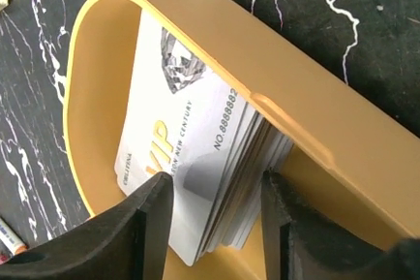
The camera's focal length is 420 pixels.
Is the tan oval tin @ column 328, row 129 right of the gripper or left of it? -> right
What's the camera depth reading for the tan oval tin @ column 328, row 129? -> 9.5 centimetres
